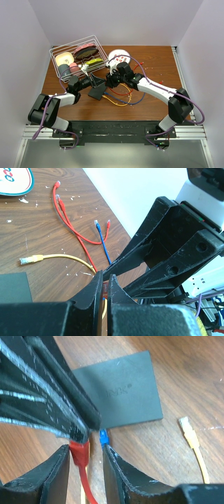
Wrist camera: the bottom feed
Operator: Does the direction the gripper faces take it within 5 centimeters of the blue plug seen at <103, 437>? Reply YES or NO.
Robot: NO.
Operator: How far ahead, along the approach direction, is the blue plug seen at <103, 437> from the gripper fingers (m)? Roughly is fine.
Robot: 0.08 meters more.
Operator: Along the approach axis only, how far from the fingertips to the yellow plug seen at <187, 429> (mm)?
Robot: Around 78 millimeters to go.
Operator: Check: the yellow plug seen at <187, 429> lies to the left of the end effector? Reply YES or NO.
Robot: NO.
